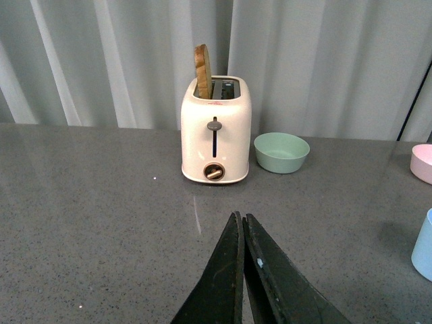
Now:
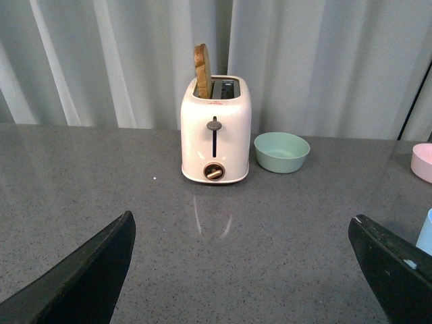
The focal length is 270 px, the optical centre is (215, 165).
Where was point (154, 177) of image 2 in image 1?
[154, 177]
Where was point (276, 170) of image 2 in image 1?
[276, 170]
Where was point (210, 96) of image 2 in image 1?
[211, 97]
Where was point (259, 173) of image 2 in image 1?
[259, 174]
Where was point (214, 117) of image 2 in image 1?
[215, 117]
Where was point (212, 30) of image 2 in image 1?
[213, 30]
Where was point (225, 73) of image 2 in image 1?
[225, 73]
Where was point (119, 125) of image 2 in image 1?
[119, 125]
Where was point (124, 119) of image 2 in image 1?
[124, 119]
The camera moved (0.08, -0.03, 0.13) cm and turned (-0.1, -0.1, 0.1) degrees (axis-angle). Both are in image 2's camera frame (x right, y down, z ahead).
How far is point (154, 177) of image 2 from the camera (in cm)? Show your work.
Match in image 1: (154, 177)
Lens distortion: small
Corrected for the turn = (154, 177) rotated by (0.1, 0.1, -0.1) degrees = (155, 177)
Parallax in x = 155 - 154 = 1 px, too small to triangulate
Depth ~ 55.7 cm
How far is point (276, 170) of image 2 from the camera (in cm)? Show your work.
Match in image 1: (276, 170)
Lens distortion: small
Corrected for the turn = (276, 170) rotated by (0.1, 0.1, -0.1) degrees = (277, 169)
Parallax in x = 277 - 276 = 1 px, too small to triangulate
Depth ~ 56.6 cm
